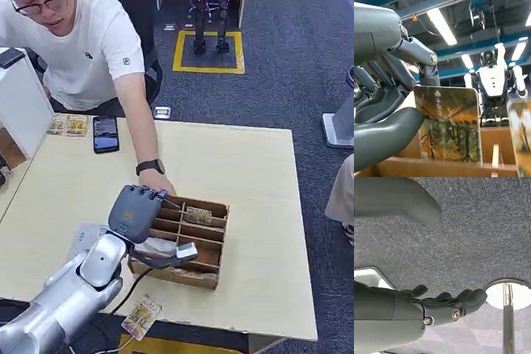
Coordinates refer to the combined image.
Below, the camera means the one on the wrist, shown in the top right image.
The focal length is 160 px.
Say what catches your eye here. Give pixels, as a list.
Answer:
- card (449,123)

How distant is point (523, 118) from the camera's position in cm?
7.9

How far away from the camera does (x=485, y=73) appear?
1.66 m

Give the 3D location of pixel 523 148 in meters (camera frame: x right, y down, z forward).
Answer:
(0.038, 0.028, 0.079)

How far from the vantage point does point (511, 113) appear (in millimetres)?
82

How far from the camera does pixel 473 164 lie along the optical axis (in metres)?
0.09

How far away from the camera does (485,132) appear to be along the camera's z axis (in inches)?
4.40

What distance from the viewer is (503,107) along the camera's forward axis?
1600mm

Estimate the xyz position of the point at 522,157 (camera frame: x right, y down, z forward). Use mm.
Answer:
(37, 32, 79)

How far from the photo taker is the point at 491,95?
1.59 m

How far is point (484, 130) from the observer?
0.368 ft
